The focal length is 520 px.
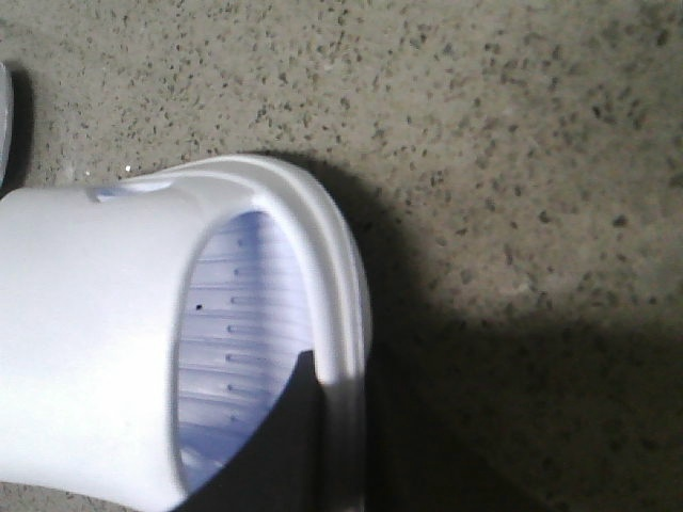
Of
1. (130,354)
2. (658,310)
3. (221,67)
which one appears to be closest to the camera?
(658,310)

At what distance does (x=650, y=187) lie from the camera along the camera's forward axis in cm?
9.7

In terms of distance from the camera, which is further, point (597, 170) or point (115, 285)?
point (115, 285)

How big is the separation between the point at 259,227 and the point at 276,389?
1.75 inches

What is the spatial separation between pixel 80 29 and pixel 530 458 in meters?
0.251

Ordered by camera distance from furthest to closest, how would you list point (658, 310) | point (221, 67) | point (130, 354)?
point (221, 67)
point (130, 354)
point (658, 310)

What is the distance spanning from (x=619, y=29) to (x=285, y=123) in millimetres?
90

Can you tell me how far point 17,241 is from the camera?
0.139 meters

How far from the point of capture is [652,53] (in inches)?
3.84

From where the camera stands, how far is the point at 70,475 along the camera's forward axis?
5.09 inches

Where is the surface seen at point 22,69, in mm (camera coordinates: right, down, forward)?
(-172, -93, 280)

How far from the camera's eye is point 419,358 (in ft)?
0.411

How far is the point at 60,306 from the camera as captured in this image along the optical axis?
12.8cm

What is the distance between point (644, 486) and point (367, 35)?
11.9cm

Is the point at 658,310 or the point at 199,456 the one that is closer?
the point at 658,310

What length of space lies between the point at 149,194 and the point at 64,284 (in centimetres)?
3.0

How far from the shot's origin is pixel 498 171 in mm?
115

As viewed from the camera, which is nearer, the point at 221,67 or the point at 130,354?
the point at 130,354

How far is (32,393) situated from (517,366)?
0.112 metres

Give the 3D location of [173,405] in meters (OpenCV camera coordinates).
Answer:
(-0.037, 0.035, 0.114)

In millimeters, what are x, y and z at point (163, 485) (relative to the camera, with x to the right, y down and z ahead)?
(-41, 54, 118)

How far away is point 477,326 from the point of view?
11.7cm

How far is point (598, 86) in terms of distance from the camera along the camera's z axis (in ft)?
0.339
